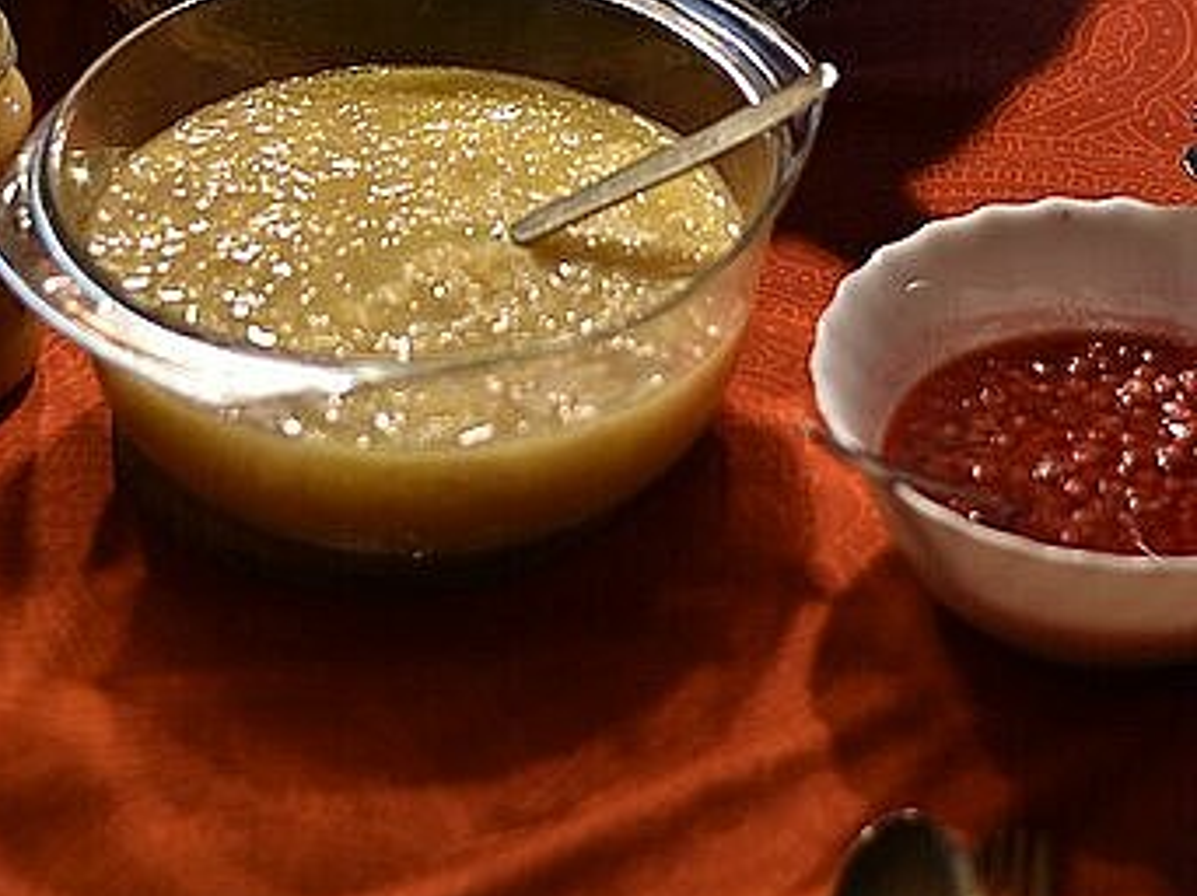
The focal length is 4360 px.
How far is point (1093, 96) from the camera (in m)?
1.30
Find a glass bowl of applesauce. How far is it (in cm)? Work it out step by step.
Position in the image: (393, 243)
Edge pixels: (50, 320), (806, 152)
Apparent size = sqrt((806 - 50)^2 + (320 - 152)^2) = 774 px
Real size: about 20.0 cm
Distance from the camera = focal length * real size / apparent size = 4360 * 20.0 / 774 = 112.7 cm
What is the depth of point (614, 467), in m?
1.10
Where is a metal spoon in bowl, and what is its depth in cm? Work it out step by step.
Position in the image: (673, 159)
Edge pixels: (512, 239), (834, 78)
Apparent size = sqrt((834 - 512)^2 + (239 - 78)^2) = 360 px
Real size: about 9.3 cm
Distance from the camera = focal length * real size / apparent size = 4360 * 9.3 / 360 = 112.6 cm
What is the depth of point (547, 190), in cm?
115.0
